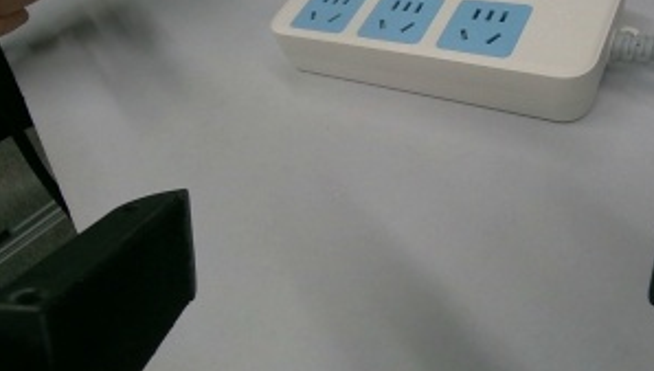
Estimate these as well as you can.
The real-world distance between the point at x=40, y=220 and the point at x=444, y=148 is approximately 146.1 centimeters.
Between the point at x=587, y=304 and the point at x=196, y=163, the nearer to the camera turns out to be the point at x=587, y=304.
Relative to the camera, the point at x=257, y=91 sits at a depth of 27.9 centimeters.
